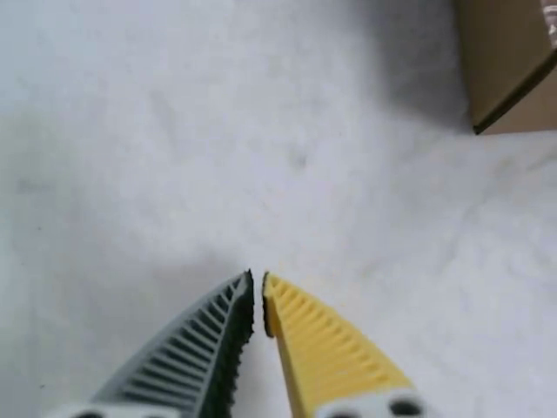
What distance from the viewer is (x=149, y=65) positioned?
16.1cm

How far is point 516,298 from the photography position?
145mm

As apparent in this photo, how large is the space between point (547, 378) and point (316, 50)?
15.0 centimetres

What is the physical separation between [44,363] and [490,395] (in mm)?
171

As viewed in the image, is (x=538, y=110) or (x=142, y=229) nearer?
(x=538, y=110)

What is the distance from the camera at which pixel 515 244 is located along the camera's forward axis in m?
0.15

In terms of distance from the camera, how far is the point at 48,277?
162 millimetres

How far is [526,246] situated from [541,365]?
43 millimetres

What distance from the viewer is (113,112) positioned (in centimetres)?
16.1

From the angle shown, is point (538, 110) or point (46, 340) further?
point (46, 340)

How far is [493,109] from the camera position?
5.31 inches

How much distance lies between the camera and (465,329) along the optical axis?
145mm

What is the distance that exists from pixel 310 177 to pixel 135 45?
89 mm

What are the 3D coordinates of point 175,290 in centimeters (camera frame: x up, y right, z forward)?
(-3.3, -3.7, 15.5)

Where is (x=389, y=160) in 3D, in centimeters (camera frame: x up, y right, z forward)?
(1.7, 4.6, 15.3)

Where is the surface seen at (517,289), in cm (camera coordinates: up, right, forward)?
(-3.1, 9.0, 14.5)

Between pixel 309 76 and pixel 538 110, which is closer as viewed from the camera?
pixel 538 110

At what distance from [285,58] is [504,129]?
0.09 metres

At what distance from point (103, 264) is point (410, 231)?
0.12m

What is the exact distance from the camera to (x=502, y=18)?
125 millimetres

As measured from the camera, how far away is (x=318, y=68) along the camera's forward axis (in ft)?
0.52
